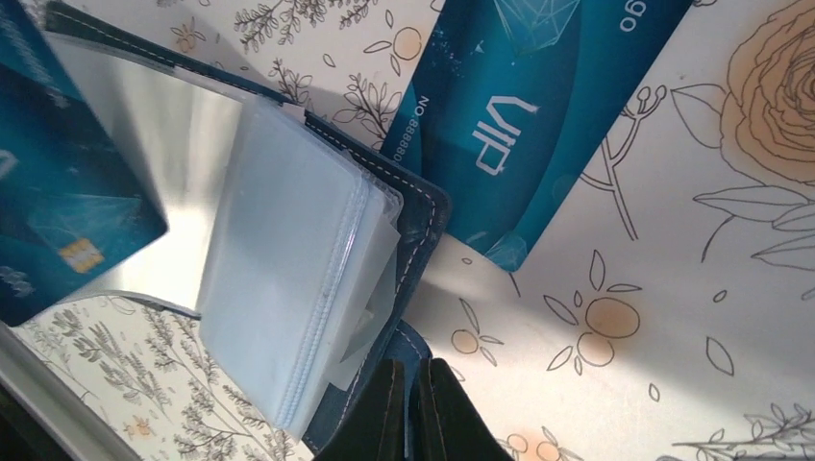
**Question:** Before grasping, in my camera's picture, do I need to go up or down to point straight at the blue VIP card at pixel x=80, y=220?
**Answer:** up

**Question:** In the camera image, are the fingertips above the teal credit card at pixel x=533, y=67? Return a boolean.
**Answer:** false

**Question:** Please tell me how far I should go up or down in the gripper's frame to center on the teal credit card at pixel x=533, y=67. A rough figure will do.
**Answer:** 0.07 metres up

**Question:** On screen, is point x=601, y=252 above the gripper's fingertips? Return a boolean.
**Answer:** true

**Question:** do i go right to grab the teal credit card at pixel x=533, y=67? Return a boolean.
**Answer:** true

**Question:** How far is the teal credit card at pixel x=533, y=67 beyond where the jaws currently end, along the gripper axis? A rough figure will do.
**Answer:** ~0.04 metres

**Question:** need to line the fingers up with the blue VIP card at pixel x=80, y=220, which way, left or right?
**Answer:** left

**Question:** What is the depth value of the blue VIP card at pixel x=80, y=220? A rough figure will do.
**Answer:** ~0.13 metres

